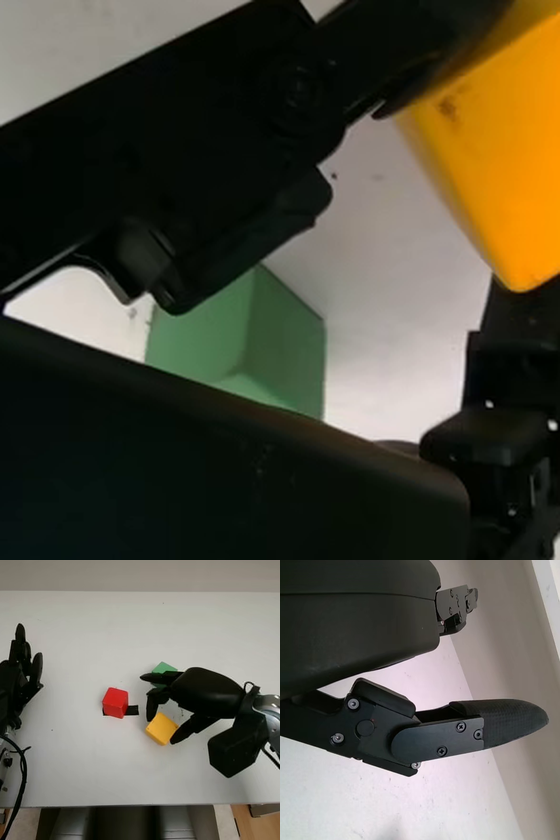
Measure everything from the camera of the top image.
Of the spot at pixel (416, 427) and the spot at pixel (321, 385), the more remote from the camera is the spot at pixel (416, 427).
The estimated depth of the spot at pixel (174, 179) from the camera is eight centimetres.
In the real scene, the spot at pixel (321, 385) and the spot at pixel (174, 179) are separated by twenty-two centimetres, point to point.
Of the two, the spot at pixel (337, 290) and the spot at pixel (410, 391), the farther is the spot at pixel (410, 391).
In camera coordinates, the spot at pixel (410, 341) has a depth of thirty-three centimetres.
